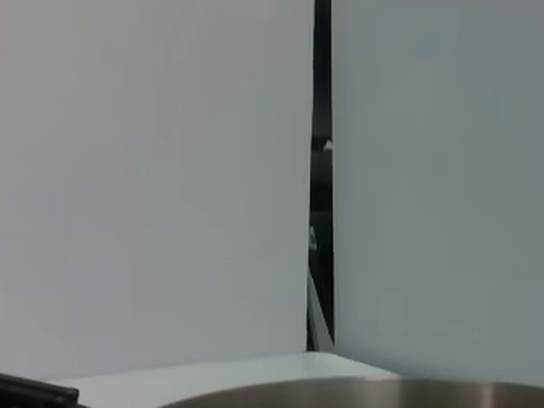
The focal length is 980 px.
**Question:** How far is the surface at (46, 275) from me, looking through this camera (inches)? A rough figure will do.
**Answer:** 33in.

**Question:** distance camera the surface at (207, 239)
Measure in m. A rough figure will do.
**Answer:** 0.92m.

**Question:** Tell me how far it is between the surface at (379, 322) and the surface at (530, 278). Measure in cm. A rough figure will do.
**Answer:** 22cm.

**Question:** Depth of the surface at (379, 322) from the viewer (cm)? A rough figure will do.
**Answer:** 94cm.

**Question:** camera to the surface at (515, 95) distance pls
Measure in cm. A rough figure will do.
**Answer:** 76cm.

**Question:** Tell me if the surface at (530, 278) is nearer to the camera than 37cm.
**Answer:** No.

